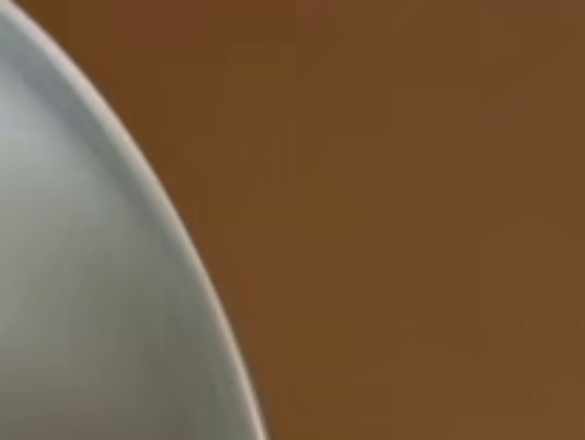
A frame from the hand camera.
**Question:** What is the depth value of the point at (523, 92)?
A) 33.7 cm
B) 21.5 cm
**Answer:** A

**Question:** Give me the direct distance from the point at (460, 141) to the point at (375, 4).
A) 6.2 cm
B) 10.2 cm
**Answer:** A

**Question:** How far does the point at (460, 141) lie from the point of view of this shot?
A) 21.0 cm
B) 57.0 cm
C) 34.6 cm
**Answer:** C

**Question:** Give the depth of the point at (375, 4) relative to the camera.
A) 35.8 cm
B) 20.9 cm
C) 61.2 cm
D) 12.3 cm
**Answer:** A

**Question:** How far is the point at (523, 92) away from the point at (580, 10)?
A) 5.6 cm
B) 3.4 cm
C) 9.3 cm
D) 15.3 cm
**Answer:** B

